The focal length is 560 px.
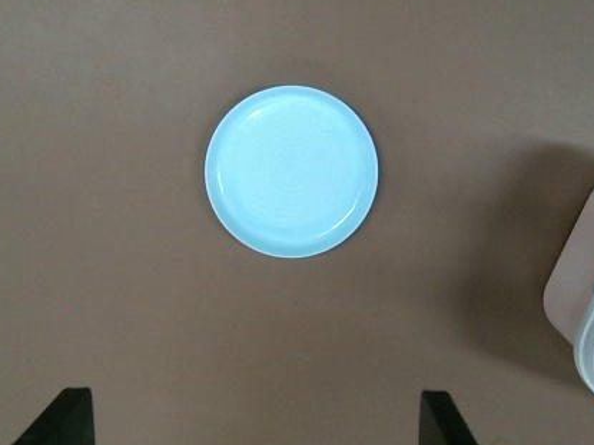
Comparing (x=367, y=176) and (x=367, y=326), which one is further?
(x=367, y=326)

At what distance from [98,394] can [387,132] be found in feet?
1.505

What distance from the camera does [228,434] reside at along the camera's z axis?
26.60 inches

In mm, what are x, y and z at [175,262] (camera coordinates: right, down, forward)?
(-139, 46, 634)

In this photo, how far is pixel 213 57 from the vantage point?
0.589 m

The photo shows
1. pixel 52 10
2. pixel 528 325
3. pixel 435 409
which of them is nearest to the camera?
pixel 435 409

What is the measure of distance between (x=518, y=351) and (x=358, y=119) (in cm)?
33.3

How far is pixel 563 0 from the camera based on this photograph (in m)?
0.579

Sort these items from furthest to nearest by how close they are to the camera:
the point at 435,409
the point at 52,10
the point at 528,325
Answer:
1. the point at 528,325
2. the point at 52,10
3. the point at 435,409

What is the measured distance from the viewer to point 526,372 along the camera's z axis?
26.01 inches

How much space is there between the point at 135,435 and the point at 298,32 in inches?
20.13

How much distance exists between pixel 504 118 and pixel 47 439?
57.9 cm

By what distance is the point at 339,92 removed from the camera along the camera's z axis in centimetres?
59.7

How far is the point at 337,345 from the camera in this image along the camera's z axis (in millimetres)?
653

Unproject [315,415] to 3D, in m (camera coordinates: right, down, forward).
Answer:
(0.022, 0.232, 0.671)

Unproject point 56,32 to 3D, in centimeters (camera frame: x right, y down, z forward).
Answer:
(-25.7, -20.4, 58.4)

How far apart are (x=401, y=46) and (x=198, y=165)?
0.254 m

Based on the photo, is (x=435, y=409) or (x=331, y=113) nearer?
(x=435, y=409)

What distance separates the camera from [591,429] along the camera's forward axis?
2.215ft

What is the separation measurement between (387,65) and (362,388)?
1.226ft

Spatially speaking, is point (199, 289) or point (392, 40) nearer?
point (392, 40)

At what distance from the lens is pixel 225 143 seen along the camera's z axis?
595 mm

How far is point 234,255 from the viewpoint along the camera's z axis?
2.073ft
